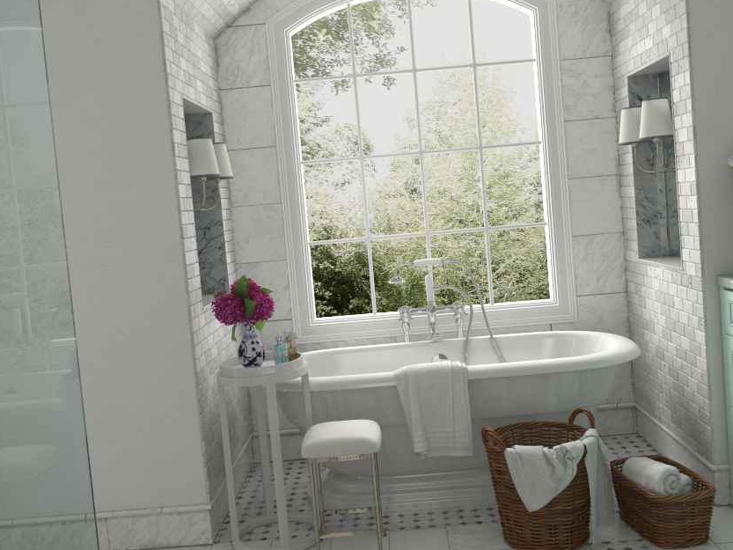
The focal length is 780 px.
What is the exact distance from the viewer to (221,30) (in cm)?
486

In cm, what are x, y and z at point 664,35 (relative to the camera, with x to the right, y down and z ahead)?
(153, -123, 394)

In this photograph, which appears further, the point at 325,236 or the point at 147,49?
the point at 325,236

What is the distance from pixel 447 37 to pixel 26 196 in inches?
324

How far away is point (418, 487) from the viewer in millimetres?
4212

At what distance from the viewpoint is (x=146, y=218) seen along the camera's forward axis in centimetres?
380

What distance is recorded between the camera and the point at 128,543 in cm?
396

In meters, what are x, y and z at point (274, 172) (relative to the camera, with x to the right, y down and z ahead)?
(-0.59, -0.66, 4.97)

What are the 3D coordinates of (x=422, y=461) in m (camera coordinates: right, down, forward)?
(0.30, 0.99, 4.16)

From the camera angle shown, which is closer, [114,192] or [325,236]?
[114,192]

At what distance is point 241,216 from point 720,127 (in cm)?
284

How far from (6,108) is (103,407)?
2.00m

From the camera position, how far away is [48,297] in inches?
96.7

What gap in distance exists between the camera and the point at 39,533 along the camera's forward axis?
229 cm

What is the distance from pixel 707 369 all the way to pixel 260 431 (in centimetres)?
227

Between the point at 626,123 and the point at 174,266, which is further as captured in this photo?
the point at 626,123

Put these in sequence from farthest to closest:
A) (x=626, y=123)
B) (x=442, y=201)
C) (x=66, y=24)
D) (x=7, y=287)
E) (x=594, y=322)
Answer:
(x=442, y=201)
(x=594, y=322)
(x=626, y=123)
(x=66, y=24)
(x=7, y=287)

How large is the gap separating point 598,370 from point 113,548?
262 centimetres

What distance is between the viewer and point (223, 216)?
4771 millimetres

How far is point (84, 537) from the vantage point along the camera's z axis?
2.60m

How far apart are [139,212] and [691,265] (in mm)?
2739

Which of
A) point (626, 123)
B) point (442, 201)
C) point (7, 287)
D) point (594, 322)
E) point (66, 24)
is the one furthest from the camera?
point (442, 201)

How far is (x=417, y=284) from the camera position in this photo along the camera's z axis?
1013 centimetres
